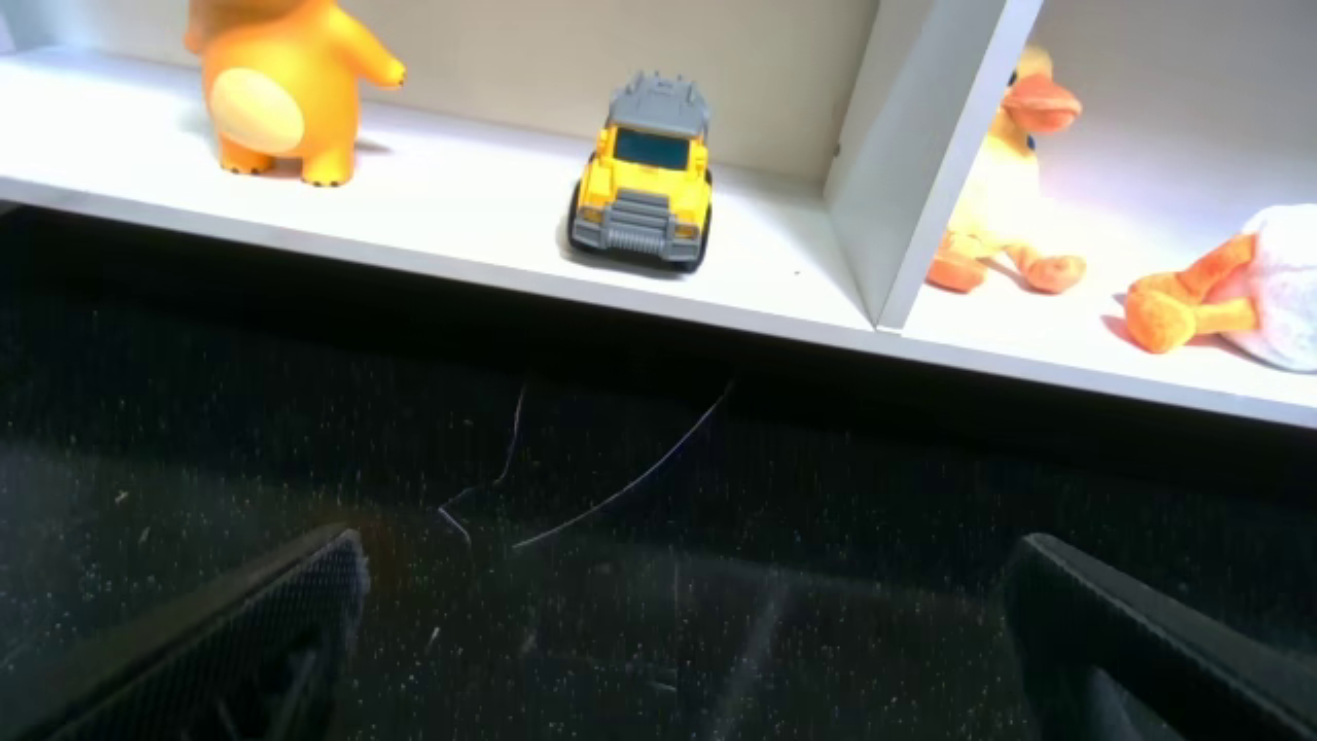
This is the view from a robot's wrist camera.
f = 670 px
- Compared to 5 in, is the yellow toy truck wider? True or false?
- false
